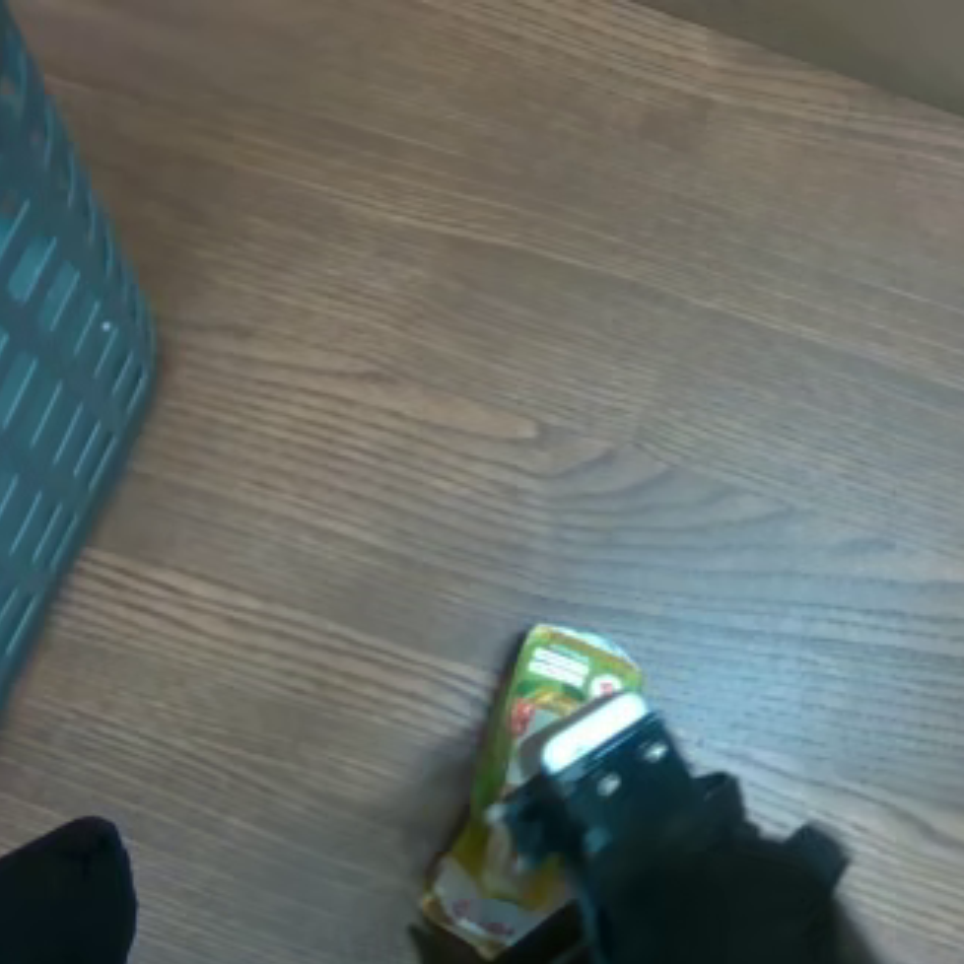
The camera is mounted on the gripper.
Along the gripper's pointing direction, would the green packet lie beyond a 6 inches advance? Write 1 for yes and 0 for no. 1
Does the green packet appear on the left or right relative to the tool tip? left
